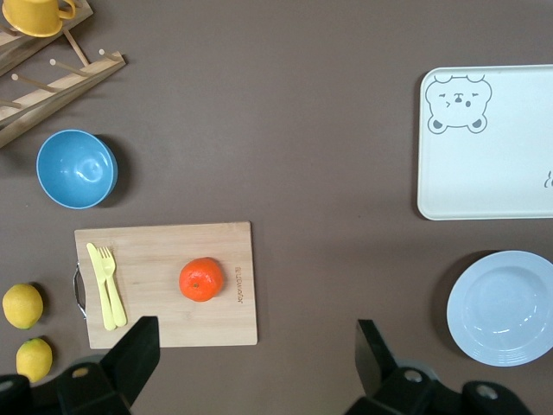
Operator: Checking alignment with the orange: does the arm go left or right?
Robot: Left.
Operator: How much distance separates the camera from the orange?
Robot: About 56.9 centimetres.
